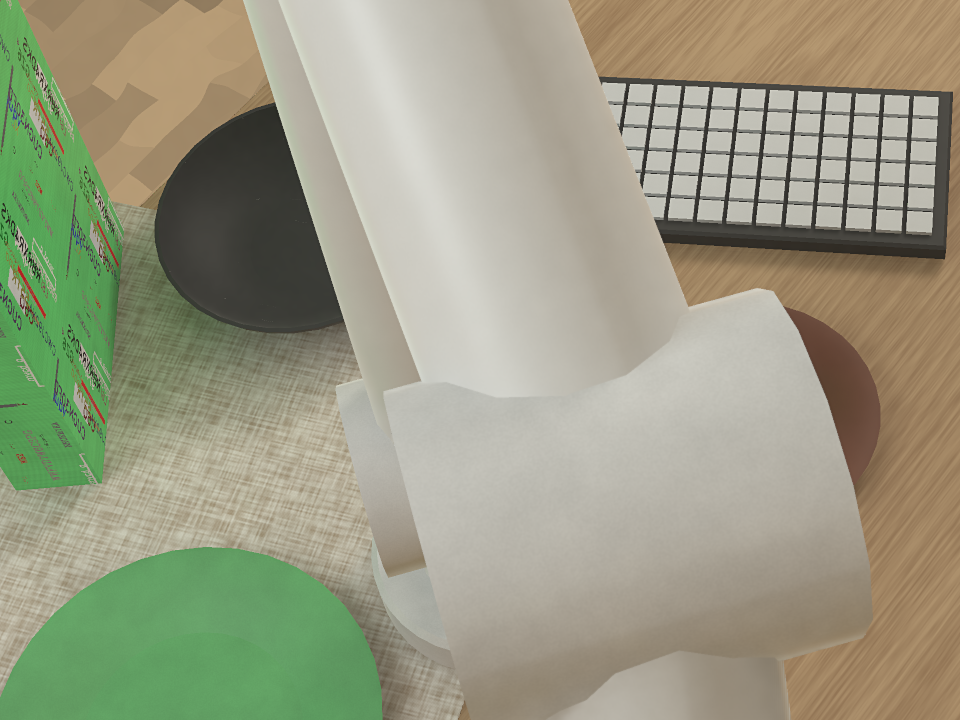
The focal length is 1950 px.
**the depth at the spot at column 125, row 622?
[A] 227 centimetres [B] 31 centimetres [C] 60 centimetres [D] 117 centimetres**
[D] 117 centimetres

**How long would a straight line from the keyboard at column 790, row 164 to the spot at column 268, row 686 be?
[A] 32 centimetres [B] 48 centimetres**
[B] 48 centimetres

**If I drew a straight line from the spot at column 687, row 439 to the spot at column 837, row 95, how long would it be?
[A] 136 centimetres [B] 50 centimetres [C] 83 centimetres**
[C] 83 centimetres

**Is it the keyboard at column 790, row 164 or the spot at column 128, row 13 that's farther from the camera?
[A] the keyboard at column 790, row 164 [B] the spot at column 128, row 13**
[B] the spot at column 128, row 13

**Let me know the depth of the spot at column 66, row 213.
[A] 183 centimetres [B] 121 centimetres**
[B] 121 centimetres

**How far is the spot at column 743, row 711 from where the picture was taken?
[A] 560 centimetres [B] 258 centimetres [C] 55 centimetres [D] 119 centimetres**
[C] 55 centimetres

